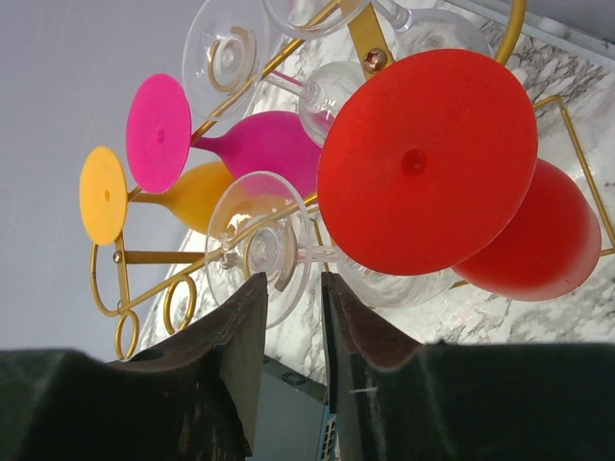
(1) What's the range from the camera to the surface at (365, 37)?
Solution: I'd say 0.149 metres.
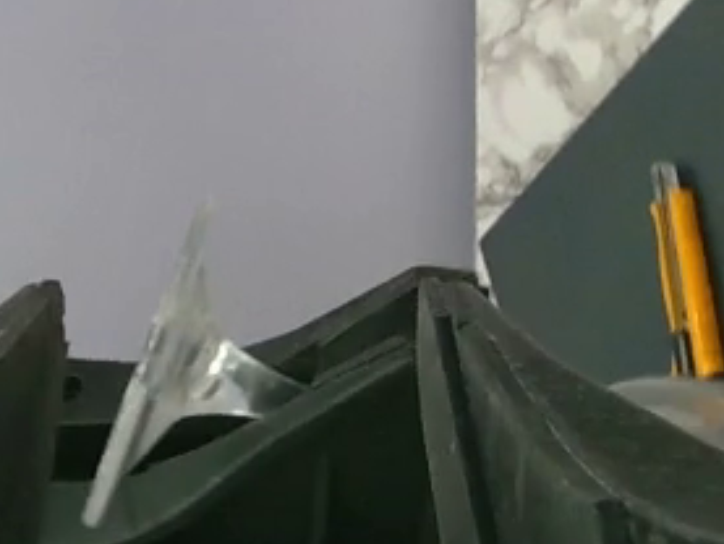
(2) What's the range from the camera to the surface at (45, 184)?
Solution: I'd say 0.833 metres.
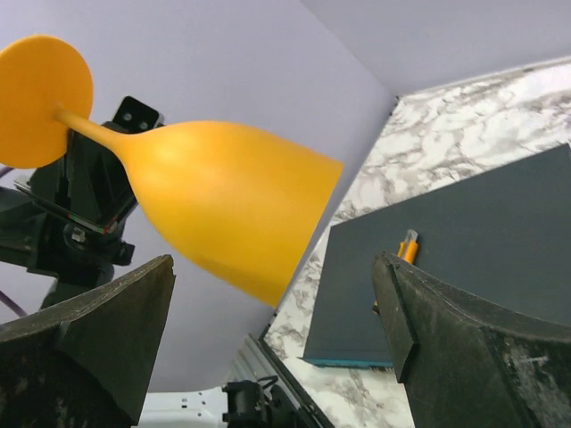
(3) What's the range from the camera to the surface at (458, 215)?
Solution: I'd say 0.531 metres.
